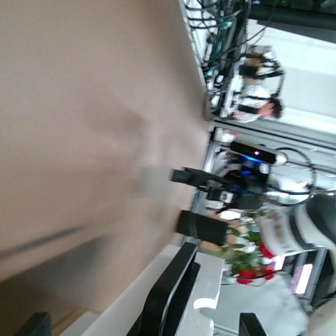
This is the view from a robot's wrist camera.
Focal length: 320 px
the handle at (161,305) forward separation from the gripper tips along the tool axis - 5.0 cm.
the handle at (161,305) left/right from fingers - 0.7 cm to the right.
